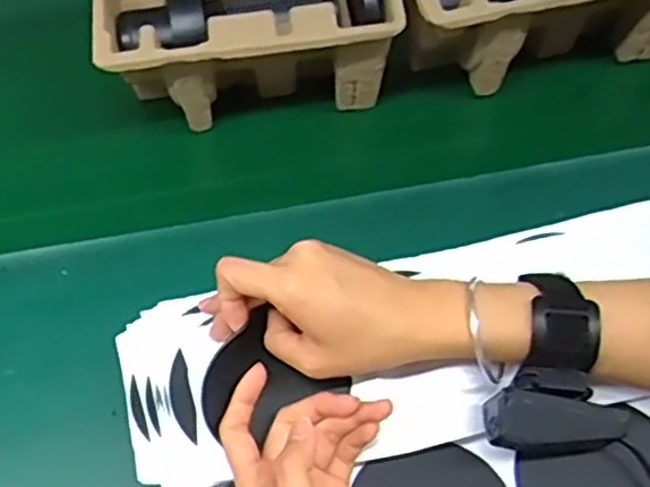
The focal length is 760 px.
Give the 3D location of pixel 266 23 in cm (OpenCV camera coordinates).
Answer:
(-4.3, -15.9, 55.2)

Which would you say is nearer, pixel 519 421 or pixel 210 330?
pixel 519 421

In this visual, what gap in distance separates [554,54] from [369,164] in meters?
0.175

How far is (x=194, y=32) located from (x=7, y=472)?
0.338 metres

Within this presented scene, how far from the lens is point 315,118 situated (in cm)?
64.7

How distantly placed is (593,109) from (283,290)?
17.18 inches

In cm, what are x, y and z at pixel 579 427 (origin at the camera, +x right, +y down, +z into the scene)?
(13.4, 9.9, 42.4)

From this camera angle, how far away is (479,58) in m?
0.597

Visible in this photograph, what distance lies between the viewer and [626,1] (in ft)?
1.906

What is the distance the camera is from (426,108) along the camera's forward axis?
0.664 meters

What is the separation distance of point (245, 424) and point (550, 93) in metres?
0.433

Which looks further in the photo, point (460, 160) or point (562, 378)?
point (460, 160)

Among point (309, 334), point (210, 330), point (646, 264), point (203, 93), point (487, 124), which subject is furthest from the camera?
point (487, 124)

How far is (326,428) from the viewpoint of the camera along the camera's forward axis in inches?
16.84

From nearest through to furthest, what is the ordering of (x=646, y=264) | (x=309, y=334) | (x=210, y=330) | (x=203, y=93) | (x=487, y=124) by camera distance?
1. (x=309, y=334)
2. (x=210, y=330)
3. (x=646, y=264)
4. (x=203, y=93)
5. (x=487, y=124)

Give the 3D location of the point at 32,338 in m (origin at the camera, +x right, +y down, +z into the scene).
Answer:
(-0.215, 0.069, 0.537)

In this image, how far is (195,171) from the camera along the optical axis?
2.228ft

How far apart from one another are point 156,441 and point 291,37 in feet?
0.950

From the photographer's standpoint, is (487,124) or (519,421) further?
(487,124)

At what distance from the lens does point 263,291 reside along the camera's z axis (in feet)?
1.346

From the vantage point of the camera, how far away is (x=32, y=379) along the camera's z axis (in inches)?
20.57

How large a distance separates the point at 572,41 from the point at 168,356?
16.27 inches

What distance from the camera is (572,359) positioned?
425mm
